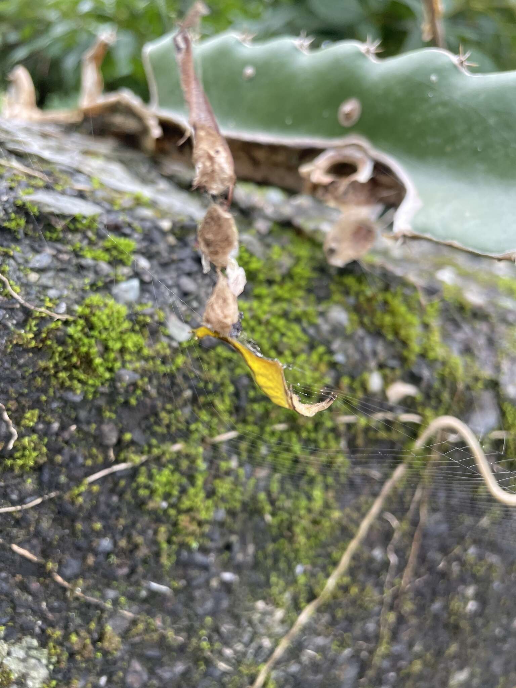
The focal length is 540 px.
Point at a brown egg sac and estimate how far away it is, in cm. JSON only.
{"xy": [212, 161], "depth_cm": 13.2}
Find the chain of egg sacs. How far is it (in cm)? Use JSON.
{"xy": [215, 184], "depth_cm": 13.4}
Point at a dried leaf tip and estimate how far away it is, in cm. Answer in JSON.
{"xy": [204, 127], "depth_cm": 13.3}
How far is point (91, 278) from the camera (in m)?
0.161
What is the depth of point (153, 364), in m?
0.165
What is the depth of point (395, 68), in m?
0.185
